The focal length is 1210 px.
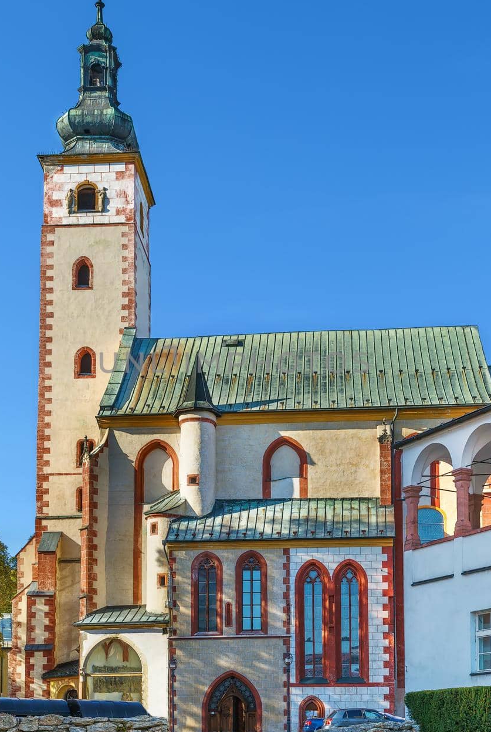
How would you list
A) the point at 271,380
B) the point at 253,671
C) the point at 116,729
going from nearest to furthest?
the point at 116,729
the point at 253,671
the point at 271,380

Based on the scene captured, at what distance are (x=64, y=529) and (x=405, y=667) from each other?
16304mm

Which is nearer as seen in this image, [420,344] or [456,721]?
[456,721]

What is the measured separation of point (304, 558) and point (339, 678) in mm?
4368

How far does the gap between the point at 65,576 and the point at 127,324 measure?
11.4 m

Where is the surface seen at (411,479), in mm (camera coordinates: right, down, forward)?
(5529, 3781, 40366)

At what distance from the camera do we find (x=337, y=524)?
1746 inches

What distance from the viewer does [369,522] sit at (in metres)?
44.1

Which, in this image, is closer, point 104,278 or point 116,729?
point 116,729

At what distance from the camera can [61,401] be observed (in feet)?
170

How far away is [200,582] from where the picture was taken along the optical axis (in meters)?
43.8

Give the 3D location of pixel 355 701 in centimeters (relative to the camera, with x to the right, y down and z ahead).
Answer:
(379, 1152, 4167)

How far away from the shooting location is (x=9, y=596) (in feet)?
212

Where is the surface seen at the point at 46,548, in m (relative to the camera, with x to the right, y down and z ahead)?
(-8.00, 7.33, 48.48)

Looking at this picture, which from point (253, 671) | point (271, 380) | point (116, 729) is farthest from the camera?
point (271, 380)

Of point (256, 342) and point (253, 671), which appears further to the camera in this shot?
point (256, 342)

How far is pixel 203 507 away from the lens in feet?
152

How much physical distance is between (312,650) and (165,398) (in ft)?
40.6

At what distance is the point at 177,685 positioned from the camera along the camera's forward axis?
42.1m

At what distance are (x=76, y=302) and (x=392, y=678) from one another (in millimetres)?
21679

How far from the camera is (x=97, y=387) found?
2045 inches

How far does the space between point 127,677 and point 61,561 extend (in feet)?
22.8

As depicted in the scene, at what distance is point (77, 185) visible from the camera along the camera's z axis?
54719mm
